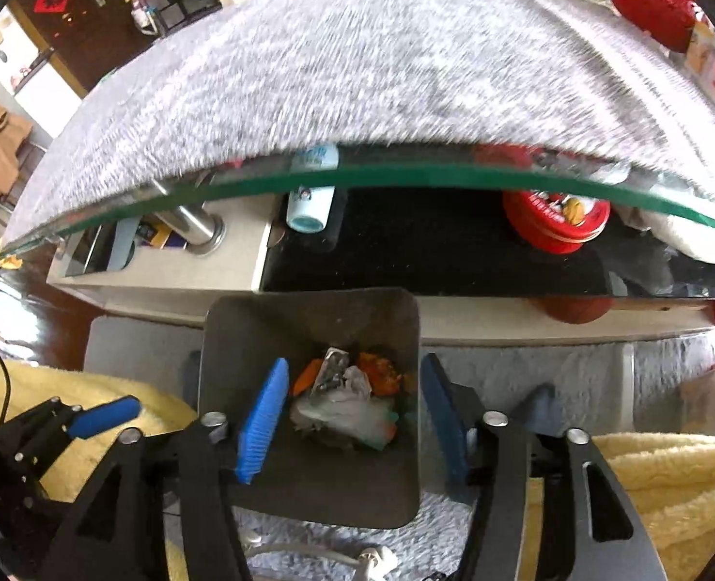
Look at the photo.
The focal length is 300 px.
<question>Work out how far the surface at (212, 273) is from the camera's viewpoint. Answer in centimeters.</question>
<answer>27.9 cm</answer>
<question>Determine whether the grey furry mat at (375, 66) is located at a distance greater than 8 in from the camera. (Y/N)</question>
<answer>N</answer>
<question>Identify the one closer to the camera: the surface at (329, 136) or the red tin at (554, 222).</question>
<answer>The surface at (329, 136)</answer>
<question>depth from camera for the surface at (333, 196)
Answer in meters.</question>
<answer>0.295 m</answer>
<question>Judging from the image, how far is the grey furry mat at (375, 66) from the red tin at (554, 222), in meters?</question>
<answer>0.183 m</answer>
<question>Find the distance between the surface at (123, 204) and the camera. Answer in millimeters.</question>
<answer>112 mm</answer>
